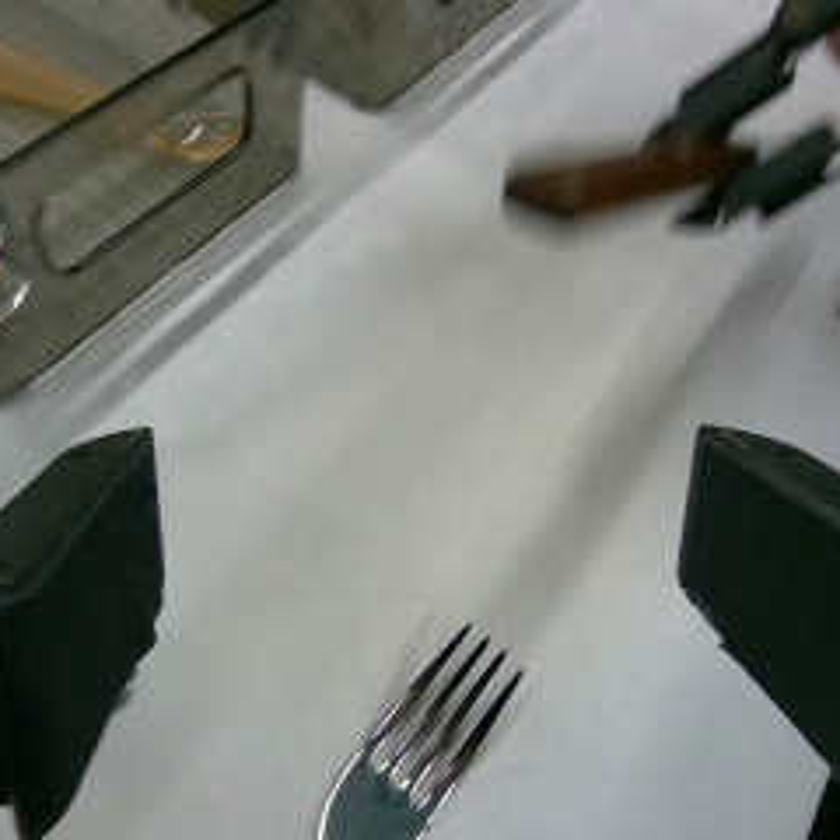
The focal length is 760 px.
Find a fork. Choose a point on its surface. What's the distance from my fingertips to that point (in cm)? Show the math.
Where the fingertips would meet: at (428, 471), depth ≈ 11.4 cm
Fork: at (404, 775), depth ≈ 18.7 cm
Forward = object depth - fingertip depth = 18.7 - 11.4 = 7.3 cm
Right of the fingertips ≈ 0.0 cm
Down from the fingertips ≈ 8.0 cm
Distance = √(forward² + right² + down²) = √(7.3² + 0.0² + 8.0²) = 10.8 cm
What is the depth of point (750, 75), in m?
0.18
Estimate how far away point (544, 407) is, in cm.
24.8
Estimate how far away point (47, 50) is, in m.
0.32
